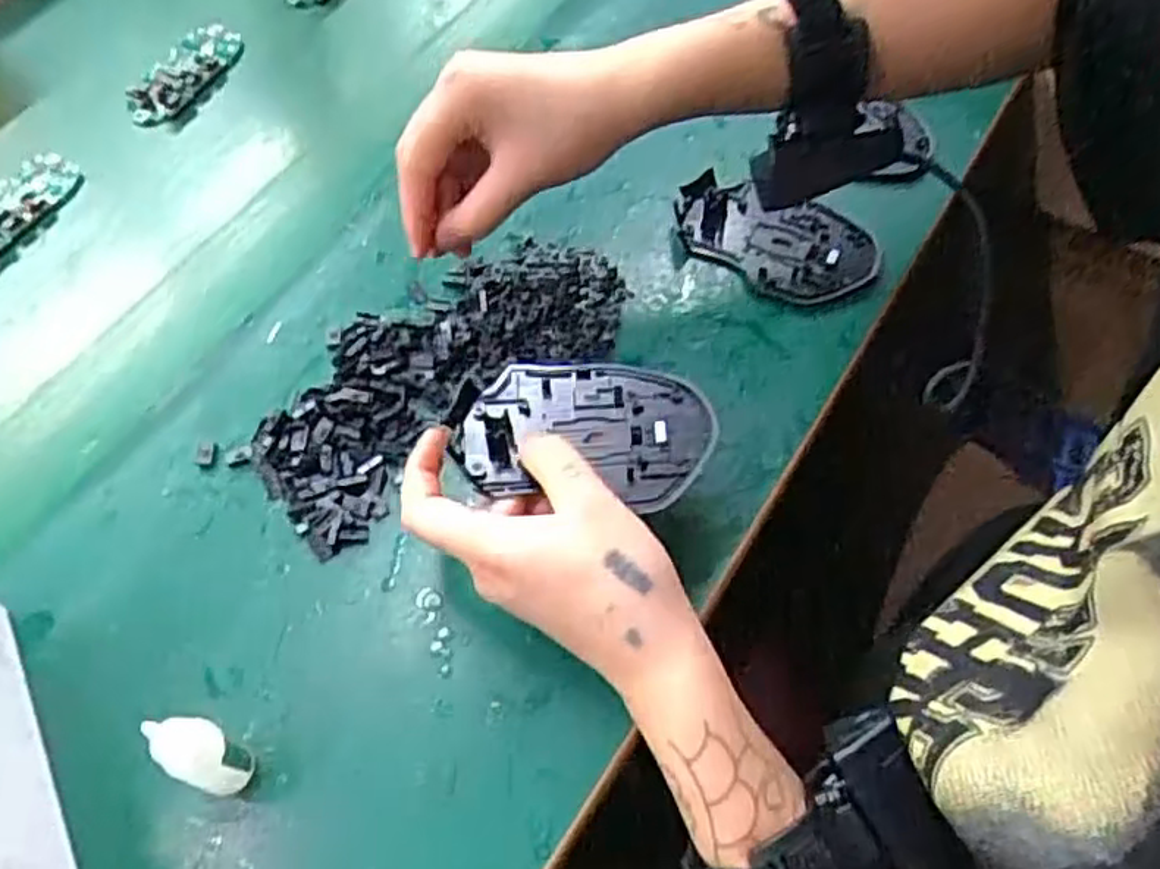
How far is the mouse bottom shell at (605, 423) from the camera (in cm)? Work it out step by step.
Endpoints: (455, 406), (718, 435)
Physical size ~ 11.9 cm
Apparent size = sqrt((718 - 455)**2 + (435 - 406)**2) = 265 px
Focal length ~ 900 px
Depth = focal length * physical size / apparent size = 900 * 11.9 / 265 = 40.4 cm
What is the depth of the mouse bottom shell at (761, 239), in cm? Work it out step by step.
Endpoints: (672, 206), (879, 274)
Physical size ~ 12.4 cm
Apparent size = sqrt((879 - 672)**2 + (274 - 206)**2) = 218 px
Depth = focal length * physical size / apparent size = 900 * 12.4 / 218 = 51.2 cm
